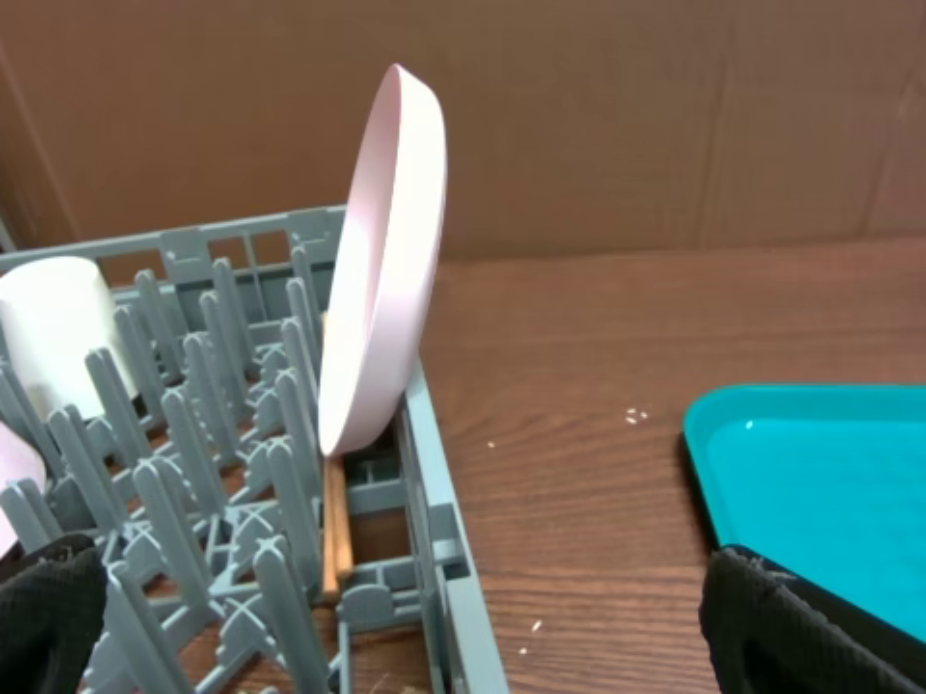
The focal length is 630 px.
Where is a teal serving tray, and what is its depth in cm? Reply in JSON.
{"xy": [861, 475], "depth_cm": 31.9}
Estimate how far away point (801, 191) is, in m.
0.54
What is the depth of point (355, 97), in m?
0.56
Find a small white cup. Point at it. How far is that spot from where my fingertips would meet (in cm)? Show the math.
Where the fingertips would meet: at (401, 570), depth ≈ 9.5 cm
Small white cup: at (51, 295), depth ≈ 35.5 cm
Forward = object depth - fingertip depth = 35.5 - 9.5 = 26.0 cm
Right of the fingertips ≈ -20.2 cm
Down from the fingertips ≈ -6.4 cm
Distance = sqrt(forward^2 + right^2 + down^2) = sqrt(26.0^2 + (-20.2)^2 + (-6.4)^2) = 33.5 cm
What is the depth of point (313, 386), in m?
0.35
